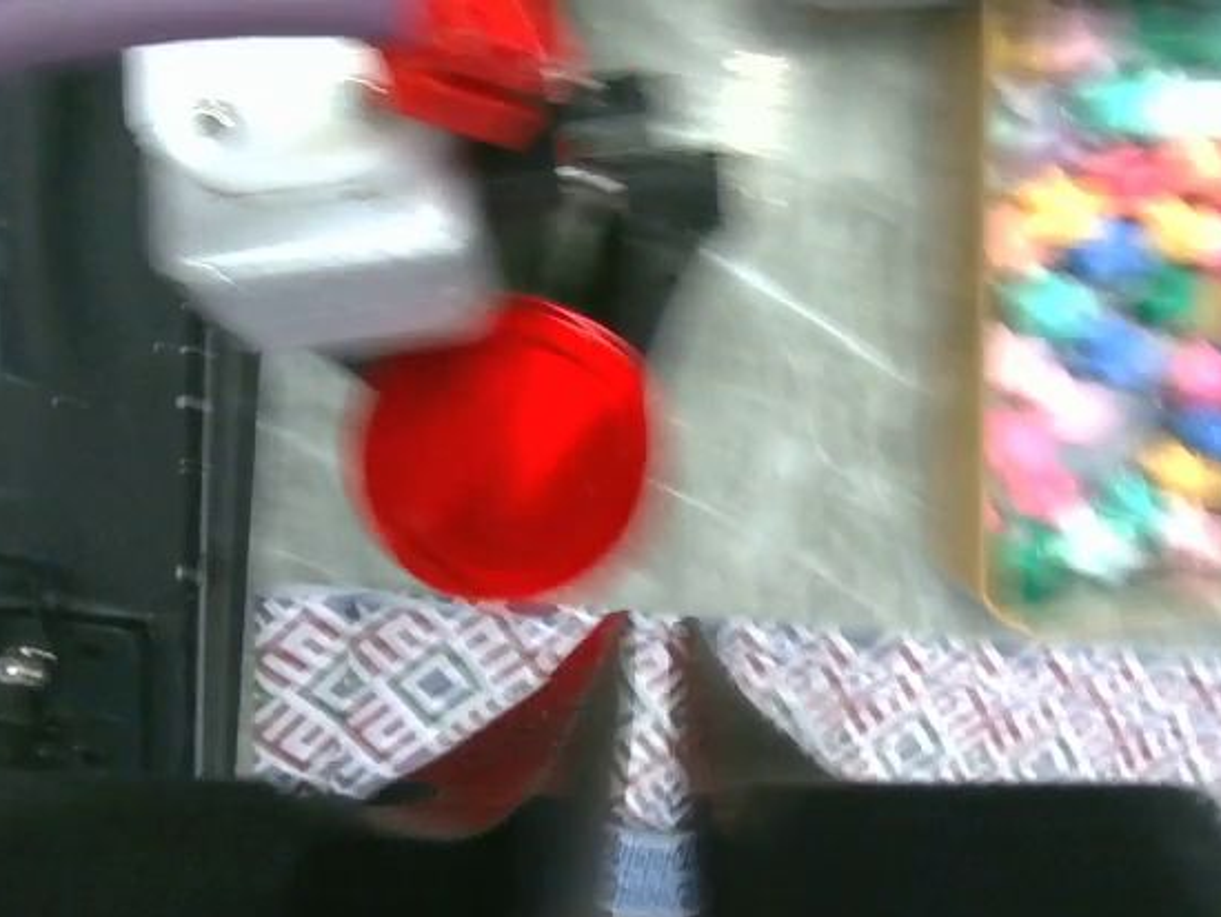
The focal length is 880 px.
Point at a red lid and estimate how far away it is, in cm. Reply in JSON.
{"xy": [502, 445], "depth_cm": 17.7}
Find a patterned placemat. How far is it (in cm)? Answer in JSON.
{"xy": [376, 682], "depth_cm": 30.8}
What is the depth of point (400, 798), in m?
0.075
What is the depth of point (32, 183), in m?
0.256
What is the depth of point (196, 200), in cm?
11.7
